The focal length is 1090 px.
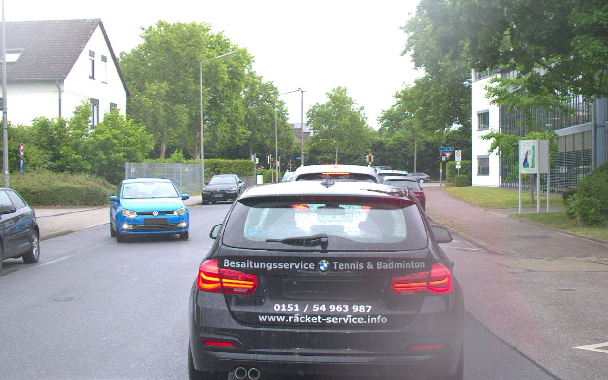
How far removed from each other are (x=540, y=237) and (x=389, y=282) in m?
20.2

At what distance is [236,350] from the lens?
20.5 feet

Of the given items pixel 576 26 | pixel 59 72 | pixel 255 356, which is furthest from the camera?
pixel 59 72

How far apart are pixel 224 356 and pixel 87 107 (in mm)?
49156

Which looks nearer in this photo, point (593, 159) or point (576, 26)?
point (576, 26)

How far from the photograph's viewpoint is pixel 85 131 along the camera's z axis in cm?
5165

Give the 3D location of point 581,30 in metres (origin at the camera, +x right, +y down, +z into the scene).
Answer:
(6.81, -3.77, 26.45)

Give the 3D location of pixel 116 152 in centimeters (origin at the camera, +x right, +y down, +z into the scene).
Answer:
(-893, -160, 5219)

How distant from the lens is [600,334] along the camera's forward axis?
35.2 ft

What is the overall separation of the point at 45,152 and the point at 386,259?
149ft

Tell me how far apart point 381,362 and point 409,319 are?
0.29 meters

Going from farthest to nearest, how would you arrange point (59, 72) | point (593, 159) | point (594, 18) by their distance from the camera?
point (59, 72), point (593, 159), point (594, 18)

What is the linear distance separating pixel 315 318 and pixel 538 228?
79.1ft

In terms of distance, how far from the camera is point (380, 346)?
6.17m

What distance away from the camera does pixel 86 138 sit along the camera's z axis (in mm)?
51666

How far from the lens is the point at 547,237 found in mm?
25563

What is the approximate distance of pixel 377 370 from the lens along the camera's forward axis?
20.2 feet

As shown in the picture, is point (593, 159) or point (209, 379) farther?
point (593, 159)

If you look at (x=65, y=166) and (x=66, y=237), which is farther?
(x=65, y=166)

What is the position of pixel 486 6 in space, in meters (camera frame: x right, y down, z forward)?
(4.38, -4.22, 25.72)

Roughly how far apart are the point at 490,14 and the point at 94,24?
1585 inches

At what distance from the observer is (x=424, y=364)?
20.3 feet

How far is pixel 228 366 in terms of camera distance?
621cm
